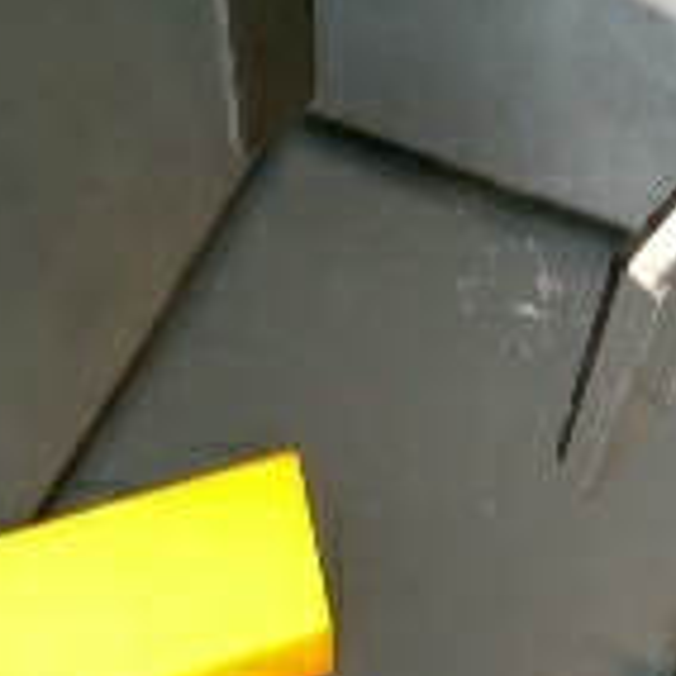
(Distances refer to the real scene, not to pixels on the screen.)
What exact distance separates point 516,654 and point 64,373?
6.67 inches

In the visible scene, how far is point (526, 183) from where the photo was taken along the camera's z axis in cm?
32.3

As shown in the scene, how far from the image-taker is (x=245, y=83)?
16.0 cm

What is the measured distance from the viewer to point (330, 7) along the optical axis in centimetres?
34.9

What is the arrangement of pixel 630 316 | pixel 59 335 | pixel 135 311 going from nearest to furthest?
pixel 630 316, pixel 59 335, pixel 135 311

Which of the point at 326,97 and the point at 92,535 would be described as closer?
the point at 92,535

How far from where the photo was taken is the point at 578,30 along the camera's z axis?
1.034ft

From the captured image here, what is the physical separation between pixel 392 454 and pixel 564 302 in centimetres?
9.1

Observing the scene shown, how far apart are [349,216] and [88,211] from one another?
11.0 cm

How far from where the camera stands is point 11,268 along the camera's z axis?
0.257 metres

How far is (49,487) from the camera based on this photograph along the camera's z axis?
0.256 meters

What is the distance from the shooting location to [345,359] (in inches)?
11.47

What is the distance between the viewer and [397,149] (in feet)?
1.138

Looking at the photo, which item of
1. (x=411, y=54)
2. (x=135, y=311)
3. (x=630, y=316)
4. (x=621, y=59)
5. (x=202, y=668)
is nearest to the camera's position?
(x=630, y=316)

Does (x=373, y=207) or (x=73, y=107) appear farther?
(x=373, y=207)

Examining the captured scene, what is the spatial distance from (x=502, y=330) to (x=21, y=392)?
17.8 centimetres

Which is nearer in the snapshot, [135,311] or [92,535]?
[92,535]

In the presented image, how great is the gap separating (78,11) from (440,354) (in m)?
0.168

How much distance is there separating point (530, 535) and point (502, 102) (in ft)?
0.483

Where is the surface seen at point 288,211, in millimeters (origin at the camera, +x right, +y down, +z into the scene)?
(-22, -41, 333)

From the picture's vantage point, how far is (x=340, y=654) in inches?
9.14

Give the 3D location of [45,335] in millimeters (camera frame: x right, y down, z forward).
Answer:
(-101, 0, 262)

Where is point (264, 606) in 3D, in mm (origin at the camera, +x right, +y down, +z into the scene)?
(-21, 58, 210)
